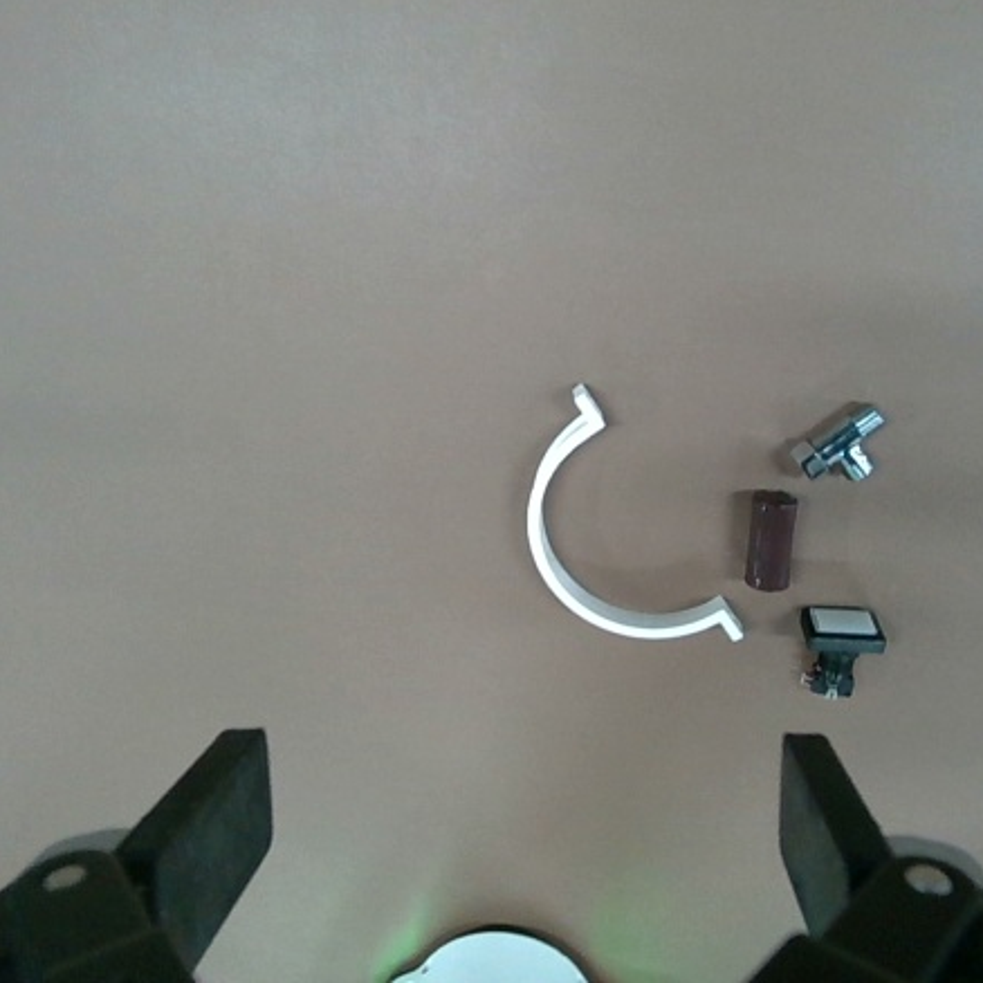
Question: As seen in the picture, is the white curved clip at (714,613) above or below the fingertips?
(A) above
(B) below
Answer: (A)

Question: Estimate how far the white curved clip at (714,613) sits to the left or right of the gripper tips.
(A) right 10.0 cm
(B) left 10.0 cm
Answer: (A)

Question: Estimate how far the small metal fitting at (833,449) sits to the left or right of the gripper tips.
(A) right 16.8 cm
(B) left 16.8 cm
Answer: (A)

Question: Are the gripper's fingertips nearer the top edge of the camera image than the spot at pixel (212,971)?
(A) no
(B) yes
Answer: (B)

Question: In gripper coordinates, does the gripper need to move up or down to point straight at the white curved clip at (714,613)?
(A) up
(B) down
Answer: (B)

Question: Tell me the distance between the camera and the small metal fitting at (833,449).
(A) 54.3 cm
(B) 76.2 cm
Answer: (A)

